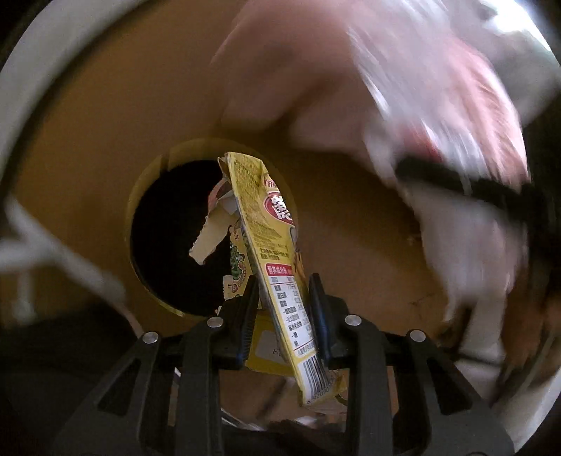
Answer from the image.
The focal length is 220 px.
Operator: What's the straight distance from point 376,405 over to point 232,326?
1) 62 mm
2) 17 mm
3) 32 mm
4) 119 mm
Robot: 1) 62 mm
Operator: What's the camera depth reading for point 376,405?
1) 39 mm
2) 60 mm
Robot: 1) 39 mm
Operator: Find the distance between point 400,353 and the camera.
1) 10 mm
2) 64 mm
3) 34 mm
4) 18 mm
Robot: 2) 64 mm
